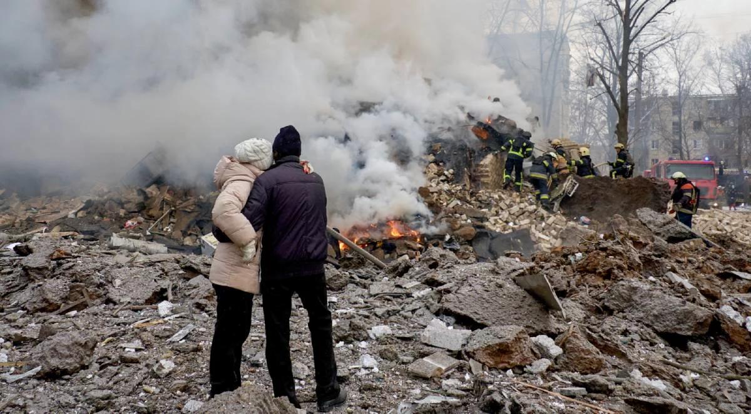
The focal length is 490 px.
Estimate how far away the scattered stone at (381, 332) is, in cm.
386.1
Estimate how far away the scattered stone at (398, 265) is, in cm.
577.3
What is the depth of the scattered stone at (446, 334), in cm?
357.6
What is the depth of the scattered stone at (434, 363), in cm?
316.6
